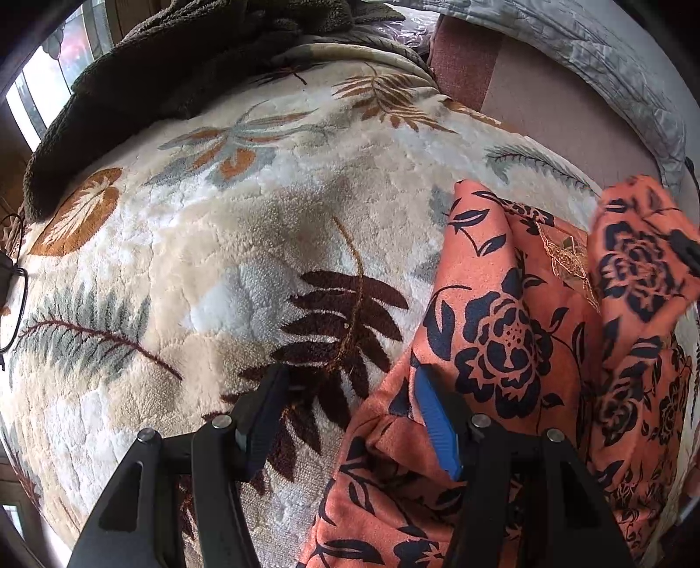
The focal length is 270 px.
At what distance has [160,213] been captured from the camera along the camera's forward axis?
0.504 feet

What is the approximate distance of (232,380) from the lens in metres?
0.11

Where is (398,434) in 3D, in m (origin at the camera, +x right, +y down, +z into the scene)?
(0.021, 0.059, 0.105)

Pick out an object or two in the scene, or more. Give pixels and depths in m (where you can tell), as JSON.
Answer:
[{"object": "dark brown fleece", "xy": [144, 74]}, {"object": "cream leaf-patterned blanket", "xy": [245, 227], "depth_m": 0.128}]

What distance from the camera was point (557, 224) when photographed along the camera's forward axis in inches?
7.12

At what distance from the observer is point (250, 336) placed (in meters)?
0.12

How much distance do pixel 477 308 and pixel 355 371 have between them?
6.9 centimetres

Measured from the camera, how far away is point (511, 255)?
128 millimetres

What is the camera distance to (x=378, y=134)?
0.698ft

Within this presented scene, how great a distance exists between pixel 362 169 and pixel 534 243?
0.486 ft

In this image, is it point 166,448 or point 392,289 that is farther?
point 392,289

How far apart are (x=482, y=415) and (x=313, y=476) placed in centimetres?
8.3

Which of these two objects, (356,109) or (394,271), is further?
(356,109)

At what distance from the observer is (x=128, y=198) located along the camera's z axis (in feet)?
0.53

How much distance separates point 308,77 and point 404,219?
25.4cm

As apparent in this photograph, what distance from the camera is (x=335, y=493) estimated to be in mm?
97

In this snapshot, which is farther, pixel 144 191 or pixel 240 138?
pixel 240 138

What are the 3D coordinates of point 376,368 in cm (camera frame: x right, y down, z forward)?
(1.4, 3.5, 13.4)
